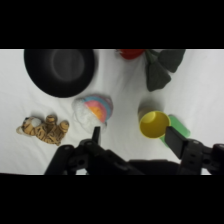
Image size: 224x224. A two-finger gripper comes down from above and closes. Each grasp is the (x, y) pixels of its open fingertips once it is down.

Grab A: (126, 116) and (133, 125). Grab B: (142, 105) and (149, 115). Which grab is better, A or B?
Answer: B

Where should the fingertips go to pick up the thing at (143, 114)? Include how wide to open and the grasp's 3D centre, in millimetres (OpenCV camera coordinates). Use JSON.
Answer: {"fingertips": [[140, 108], [146, 116]], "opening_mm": 29, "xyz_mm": [87, -3, 339]}

